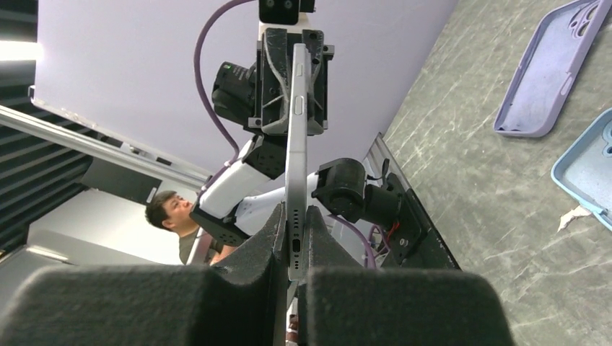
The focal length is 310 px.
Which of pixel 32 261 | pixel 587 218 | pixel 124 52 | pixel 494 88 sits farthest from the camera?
pixel 32 261

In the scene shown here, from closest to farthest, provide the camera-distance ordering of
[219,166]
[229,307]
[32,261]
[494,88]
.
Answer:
[229,307] < [494,88] < [219,166] < [32,261]

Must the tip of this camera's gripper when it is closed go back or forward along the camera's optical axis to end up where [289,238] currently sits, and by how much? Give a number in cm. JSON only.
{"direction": "back", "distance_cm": 5.1}

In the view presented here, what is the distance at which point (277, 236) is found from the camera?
101mm

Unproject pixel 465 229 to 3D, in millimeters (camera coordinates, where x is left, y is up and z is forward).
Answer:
(-186, -70, 376)

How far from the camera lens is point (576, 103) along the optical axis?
29.5 centimetres

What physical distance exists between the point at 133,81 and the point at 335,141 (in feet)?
1.673

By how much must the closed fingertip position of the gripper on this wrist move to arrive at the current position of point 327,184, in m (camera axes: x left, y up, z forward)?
(-0.030, -0.001, 0.346)

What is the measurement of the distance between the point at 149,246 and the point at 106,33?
314.4 cm

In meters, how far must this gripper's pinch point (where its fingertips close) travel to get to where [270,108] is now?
0.175

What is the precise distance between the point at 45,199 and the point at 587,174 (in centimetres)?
433.3

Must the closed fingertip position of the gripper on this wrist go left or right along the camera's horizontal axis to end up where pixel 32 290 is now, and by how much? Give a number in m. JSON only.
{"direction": "left", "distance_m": 0.023}

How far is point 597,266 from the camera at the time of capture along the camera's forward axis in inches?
9.03

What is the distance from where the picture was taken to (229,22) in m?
0.676

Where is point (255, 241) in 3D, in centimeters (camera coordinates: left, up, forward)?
(1.7, -2.2, 9.6)

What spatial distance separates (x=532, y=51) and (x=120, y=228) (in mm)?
3940

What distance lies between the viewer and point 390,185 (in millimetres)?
583

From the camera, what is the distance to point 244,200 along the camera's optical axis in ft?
1.937

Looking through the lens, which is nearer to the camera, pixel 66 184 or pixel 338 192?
pixel 338 192

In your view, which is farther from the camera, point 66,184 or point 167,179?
point 66,184

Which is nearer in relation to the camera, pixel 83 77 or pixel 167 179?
pixel 83 77

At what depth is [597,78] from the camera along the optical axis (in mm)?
285

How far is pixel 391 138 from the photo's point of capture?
0.707 metres

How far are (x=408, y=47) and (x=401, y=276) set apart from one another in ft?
2.461

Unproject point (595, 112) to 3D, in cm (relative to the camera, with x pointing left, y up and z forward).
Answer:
(-25.1, 5.2, 27.4)

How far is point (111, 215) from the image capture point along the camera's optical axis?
3505mm

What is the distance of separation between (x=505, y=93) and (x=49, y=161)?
426.0 cm
